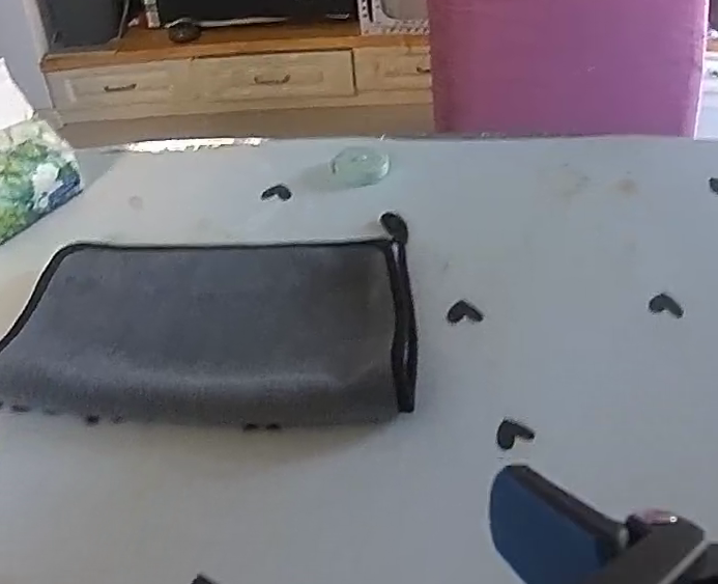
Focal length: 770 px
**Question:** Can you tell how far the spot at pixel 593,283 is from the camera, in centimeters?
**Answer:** 58.0 centimeters or so.

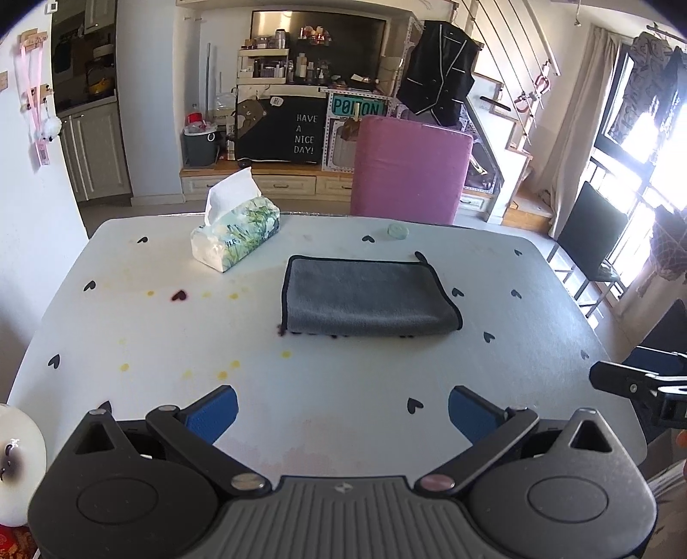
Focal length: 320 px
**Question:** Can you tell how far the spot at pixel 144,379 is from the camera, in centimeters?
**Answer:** 38.9 centimeters or so.

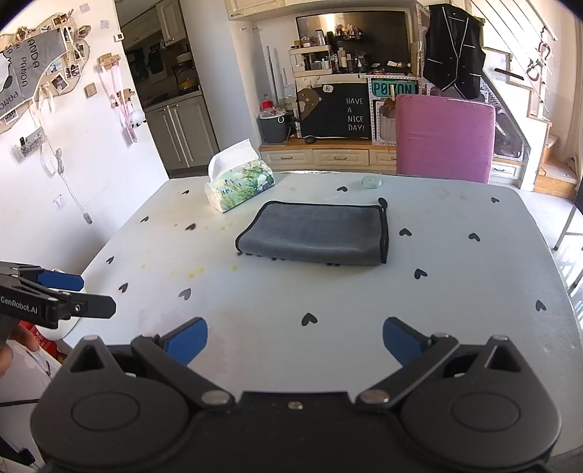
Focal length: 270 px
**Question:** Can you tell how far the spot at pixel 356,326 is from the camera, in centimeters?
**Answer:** 39.6 centimeters or so.

